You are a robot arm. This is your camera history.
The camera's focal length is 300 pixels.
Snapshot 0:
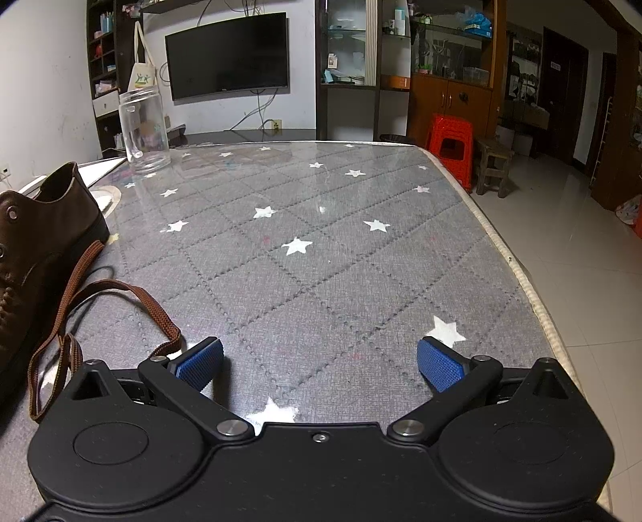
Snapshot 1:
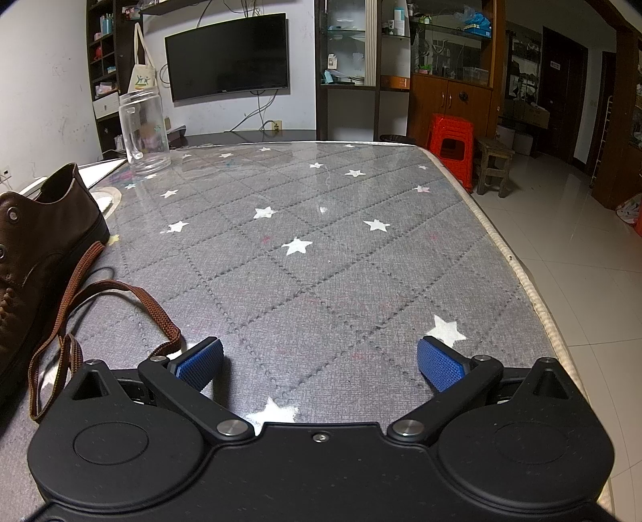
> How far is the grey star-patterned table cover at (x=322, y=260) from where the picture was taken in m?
Approximately 0.2 m.
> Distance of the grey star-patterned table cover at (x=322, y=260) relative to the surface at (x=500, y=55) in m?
Straight line: 2.5 m.
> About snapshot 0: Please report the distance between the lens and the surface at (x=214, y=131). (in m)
Roughly 2.2 m.
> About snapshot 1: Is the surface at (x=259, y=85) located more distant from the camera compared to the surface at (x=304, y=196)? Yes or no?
yes
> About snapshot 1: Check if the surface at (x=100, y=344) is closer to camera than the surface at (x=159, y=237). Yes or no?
yes
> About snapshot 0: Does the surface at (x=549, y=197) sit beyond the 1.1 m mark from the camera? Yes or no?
yes
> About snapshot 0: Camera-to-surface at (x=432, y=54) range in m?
That's 1.8 m.
